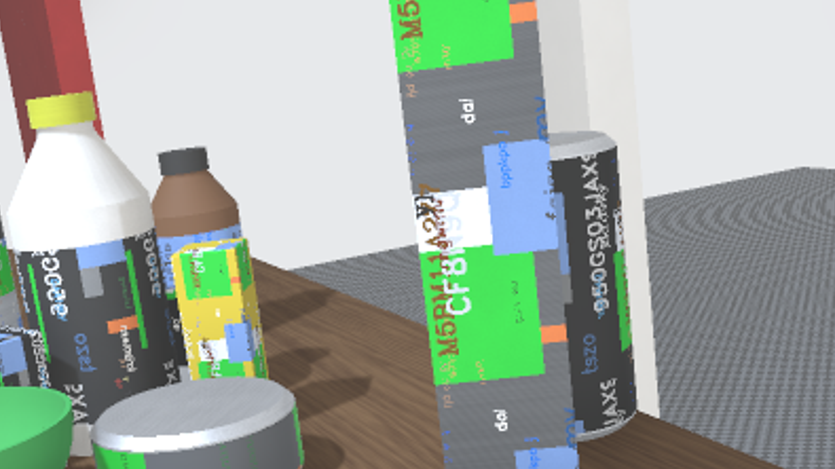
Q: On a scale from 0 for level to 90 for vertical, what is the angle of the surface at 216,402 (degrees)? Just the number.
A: 0
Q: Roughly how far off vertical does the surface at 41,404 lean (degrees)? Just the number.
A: 7
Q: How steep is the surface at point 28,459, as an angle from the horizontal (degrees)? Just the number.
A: 81
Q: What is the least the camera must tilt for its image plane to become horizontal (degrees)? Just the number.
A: 81
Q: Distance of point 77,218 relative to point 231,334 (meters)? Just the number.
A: 0.086
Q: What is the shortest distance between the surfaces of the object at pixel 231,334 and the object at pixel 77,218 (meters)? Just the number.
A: 0.015
